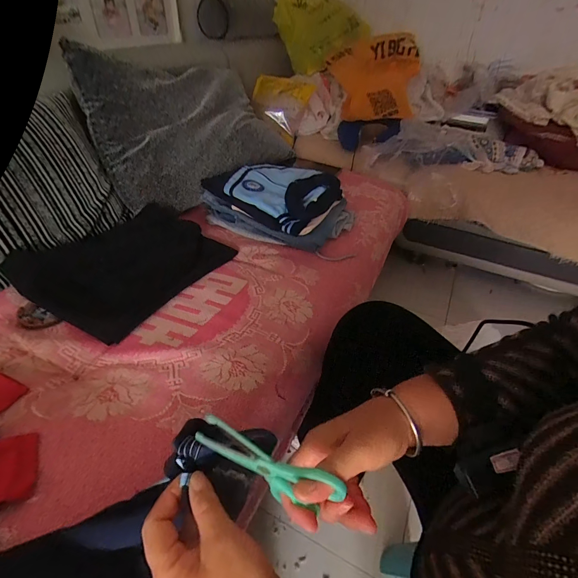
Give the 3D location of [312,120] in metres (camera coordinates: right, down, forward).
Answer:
(0.100, -0.709, 1.390)

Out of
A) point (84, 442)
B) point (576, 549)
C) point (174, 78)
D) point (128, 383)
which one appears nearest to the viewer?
point (576, 549)

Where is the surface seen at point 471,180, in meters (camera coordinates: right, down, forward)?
(0.653, -0.389, 1.187)

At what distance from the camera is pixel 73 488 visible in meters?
0.38

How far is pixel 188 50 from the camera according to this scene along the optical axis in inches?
48.69

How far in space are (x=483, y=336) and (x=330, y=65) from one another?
121.7 cm

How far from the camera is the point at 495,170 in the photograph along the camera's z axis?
1240mm

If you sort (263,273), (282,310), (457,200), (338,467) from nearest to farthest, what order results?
(338,467) → (282,310) → (263,273) → (457,200)

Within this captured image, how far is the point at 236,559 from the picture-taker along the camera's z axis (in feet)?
0.77

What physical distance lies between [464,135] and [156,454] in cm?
153.0

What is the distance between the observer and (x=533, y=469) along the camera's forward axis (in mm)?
203

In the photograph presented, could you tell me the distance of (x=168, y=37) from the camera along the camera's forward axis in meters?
1.16

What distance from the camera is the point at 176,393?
475mm

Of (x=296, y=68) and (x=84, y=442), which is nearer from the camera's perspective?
(x=84, y=442)

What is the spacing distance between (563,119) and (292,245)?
1.28 m

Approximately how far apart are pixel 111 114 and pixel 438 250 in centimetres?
120.0

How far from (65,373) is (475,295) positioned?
54.48 inches

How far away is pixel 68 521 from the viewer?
1.160ft

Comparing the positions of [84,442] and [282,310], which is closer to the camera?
[84,442]

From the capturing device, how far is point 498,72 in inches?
61.23

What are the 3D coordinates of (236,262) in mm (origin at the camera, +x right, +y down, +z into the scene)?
(-115, -58, 725)

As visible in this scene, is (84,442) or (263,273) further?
(263,273)

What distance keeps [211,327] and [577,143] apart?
1.55 metres
